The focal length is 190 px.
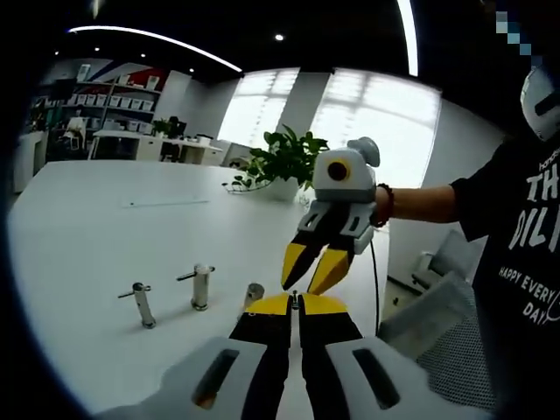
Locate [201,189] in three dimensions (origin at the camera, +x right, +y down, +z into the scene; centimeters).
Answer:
(-34.1, -9.1, 64.6)

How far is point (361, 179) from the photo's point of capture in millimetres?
193

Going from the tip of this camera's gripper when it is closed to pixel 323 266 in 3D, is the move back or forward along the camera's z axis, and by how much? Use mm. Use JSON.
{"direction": "forward", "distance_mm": 39}

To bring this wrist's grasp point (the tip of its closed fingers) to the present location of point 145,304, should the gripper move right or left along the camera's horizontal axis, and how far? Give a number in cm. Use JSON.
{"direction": "left", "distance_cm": 15.0}

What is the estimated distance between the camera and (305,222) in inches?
8.37

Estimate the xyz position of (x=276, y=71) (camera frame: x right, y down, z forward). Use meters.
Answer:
(-0.314, -2.956, 3.031)

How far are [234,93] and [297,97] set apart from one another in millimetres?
1996

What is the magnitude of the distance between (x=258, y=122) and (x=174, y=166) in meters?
2.861

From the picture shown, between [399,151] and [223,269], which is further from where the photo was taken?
[399,151]

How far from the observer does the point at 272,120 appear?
3.083 m

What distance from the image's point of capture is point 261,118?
3232 mm

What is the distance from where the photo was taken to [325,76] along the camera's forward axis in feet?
7.859

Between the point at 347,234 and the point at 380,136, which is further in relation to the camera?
the point at 380,136

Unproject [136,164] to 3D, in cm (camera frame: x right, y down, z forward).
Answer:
(-74.7, -23.3, 63.8)

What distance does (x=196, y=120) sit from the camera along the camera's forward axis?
4.473 m

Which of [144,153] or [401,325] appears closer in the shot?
[401,325]

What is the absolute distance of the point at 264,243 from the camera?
0.436 meters

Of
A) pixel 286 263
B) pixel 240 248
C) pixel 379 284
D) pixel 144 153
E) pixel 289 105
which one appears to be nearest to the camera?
pixel 286 263

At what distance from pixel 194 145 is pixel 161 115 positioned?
2.286m

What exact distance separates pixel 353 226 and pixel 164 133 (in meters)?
3.493

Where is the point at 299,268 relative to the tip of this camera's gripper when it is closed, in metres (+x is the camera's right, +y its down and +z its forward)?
(0.005, -0.007, 0.054)

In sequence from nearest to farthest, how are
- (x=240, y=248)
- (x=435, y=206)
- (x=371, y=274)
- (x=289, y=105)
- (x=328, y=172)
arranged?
1. (x=328, y=172)
2. (x=435, y=206)
3. (x=240, y=248)
4. (x=371, y=274)
5. (x=289, y=105)

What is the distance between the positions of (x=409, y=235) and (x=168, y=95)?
605.6cm

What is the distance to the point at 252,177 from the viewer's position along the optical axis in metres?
0.797

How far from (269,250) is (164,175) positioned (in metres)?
0.597

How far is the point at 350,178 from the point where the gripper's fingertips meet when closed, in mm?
141

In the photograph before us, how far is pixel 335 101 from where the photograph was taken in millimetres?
2434
